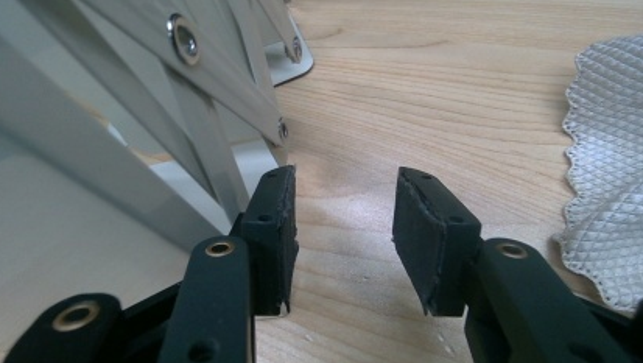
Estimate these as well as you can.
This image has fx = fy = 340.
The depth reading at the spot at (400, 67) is 18.4 centimeters.
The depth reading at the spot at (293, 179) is 9.8 centimeters.
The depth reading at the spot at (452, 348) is 10.9 centimeters.
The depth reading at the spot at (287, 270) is 8.0 centimeters.
